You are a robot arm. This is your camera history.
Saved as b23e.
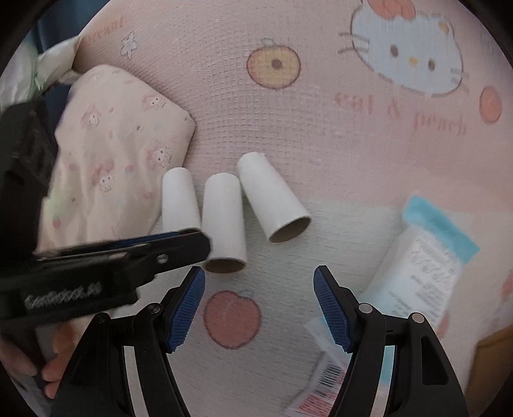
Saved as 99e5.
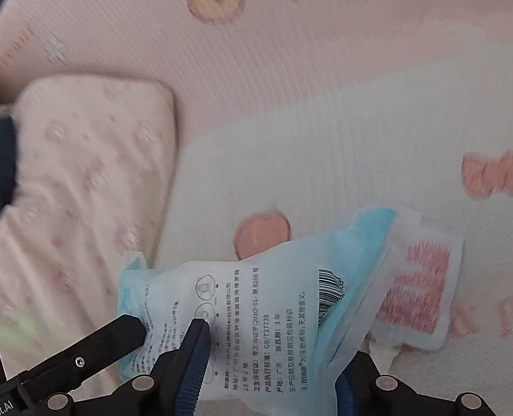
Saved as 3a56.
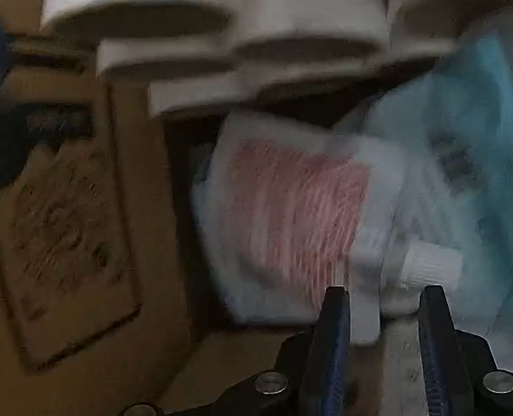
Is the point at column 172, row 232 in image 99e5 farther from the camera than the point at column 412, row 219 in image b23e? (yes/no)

yes

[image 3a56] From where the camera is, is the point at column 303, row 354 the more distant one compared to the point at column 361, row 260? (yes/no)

no

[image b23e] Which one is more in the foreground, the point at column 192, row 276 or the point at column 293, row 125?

point at column 192, row 276

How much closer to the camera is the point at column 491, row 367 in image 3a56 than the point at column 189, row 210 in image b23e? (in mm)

118

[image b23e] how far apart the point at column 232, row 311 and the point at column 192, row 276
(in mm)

78

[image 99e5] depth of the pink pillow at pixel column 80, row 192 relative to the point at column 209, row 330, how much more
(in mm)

220

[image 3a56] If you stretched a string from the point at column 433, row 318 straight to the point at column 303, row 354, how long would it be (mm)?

32

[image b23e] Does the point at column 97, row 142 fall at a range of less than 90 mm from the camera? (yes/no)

no

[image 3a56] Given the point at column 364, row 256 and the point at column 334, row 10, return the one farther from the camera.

point at column 364, row 256

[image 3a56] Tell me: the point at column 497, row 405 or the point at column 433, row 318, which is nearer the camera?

point at column 497, row 405

